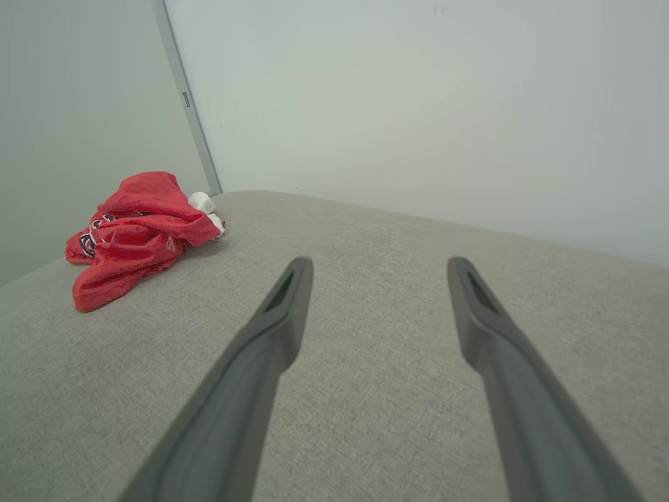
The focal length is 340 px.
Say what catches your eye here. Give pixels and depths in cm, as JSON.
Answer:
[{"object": "garment", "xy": [134, 236], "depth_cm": 37.5}]

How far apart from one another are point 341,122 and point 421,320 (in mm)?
505

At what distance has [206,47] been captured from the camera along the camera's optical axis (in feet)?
2.707

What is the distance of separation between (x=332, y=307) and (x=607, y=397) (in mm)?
199

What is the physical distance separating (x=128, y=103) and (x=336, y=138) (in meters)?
0.533

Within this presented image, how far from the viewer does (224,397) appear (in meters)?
0.067

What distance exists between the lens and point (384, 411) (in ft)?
0.651

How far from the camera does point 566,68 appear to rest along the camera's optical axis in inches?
15.16

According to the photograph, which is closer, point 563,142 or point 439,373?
point 439,373

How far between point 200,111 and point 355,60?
0.553m

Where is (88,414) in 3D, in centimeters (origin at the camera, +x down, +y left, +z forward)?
(11.1, 16.6, 24.4)

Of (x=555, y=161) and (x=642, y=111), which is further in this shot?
(x=555, y=161)

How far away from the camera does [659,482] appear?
0.444 feet

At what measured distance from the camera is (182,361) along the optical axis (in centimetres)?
26.6

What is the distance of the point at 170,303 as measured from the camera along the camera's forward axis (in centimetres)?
33.4

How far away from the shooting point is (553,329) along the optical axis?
22.7cm

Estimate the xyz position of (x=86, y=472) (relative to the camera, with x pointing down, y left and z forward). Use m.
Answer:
(0.130, 0.145, 0.209)

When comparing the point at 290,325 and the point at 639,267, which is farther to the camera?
the point at 639,267
